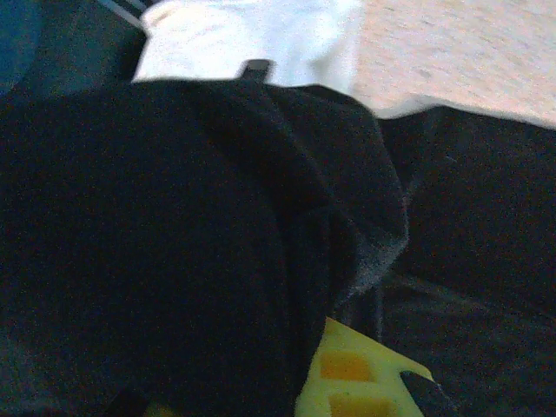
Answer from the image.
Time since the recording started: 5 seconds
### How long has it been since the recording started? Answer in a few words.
5 seconds

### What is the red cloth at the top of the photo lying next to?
The cloth at the top is white, not red, and it lies next to a pale speckled surface.

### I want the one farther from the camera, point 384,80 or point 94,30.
point 94,30

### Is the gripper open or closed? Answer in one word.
Unclear

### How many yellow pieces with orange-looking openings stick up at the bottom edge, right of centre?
There is one.

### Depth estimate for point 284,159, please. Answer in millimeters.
about 68 mm

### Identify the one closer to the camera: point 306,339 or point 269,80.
point 306,339

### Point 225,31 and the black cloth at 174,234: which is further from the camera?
point 225,31

